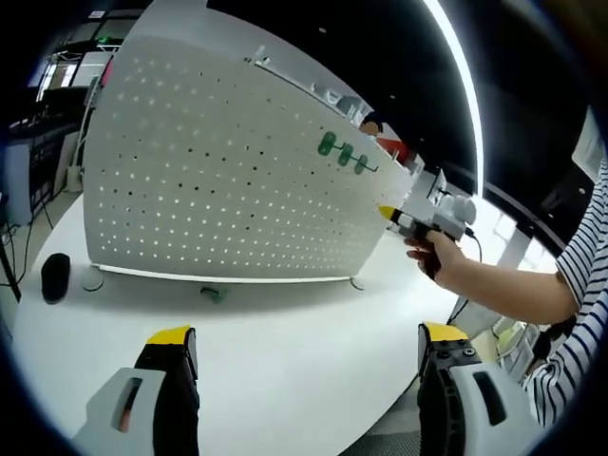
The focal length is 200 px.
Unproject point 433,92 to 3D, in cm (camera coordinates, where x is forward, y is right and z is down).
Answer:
(196.8, 190.2, -209.9)

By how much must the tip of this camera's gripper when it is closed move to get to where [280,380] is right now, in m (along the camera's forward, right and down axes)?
(0.116, -0.034, 0.167)

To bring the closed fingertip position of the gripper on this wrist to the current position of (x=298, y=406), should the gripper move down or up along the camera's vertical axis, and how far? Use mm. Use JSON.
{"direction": "down", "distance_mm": 194}

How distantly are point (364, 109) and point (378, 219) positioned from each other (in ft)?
9.808

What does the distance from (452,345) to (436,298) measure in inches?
39.76

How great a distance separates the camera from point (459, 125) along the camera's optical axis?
2318 millimetres

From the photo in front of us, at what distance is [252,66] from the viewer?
0.195 metres

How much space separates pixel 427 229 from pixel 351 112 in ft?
9.348

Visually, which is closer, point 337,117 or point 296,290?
point 337,117

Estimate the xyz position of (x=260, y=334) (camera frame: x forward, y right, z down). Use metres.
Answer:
(0.306, -0.076, 0.171)

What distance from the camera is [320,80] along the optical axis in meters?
2.446

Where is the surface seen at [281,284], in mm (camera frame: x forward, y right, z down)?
(459, -56, 118)

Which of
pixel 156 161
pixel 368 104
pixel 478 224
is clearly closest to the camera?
pixel 156 161

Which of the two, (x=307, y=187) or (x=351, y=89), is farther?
(x=351, y=89)

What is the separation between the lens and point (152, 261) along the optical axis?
10.64 inches

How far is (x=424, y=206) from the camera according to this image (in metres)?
4.511

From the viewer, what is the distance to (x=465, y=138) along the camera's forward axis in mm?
2513

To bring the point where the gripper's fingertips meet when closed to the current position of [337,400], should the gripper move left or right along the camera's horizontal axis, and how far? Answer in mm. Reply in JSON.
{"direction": "right", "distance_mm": 54}

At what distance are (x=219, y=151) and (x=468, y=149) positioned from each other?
176.42 inches

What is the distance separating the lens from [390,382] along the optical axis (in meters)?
0.298

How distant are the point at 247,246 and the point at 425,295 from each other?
2.816 ft

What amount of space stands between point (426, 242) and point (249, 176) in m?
0.323

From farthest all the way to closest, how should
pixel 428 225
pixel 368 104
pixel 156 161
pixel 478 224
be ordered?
pixel 478 224
pixel 368 104
pixel 428 225
pixel 156 161

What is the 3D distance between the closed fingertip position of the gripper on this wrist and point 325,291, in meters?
0.408

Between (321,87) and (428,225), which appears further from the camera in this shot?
(321,87)

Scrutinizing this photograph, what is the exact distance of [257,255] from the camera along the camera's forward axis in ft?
1.270

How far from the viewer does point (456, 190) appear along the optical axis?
446.6cm
